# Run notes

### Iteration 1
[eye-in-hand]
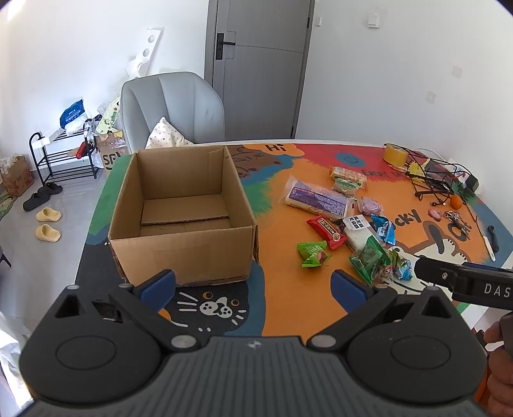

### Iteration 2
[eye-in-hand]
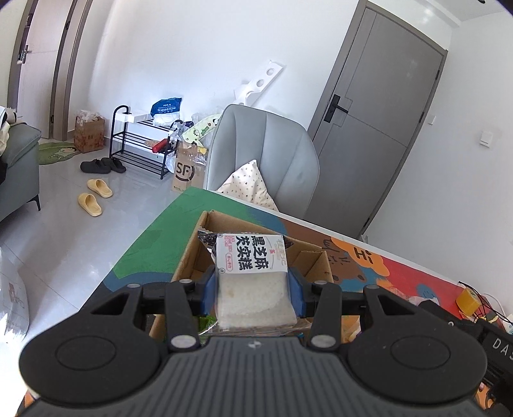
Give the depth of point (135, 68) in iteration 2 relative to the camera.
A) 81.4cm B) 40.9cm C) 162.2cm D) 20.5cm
C) 162.2cm

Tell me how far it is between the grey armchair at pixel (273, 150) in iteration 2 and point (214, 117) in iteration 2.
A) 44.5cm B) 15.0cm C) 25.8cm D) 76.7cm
D) 76.7cm


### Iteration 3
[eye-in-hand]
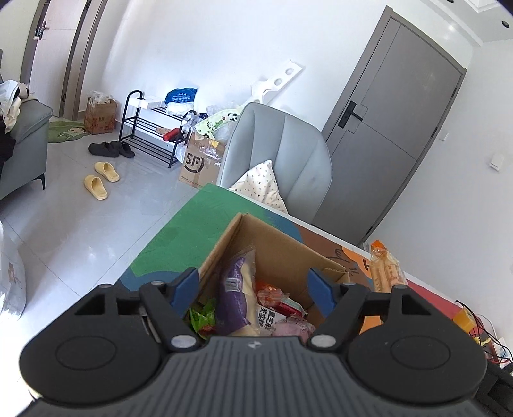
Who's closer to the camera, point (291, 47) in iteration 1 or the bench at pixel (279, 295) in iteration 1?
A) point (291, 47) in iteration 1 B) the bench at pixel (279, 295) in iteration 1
B) the bench at pixel (279, 295) in iteration 1

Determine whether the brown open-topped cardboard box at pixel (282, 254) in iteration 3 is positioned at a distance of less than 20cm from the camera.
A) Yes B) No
B) No

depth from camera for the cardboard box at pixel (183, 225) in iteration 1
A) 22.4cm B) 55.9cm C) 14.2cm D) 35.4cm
D) 35.4cm

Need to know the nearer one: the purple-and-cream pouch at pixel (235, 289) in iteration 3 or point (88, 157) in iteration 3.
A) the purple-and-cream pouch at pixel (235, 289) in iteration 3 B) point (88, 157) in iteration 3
A) the purple-and-cream pouch at pixel (235, 289) in iteration 3

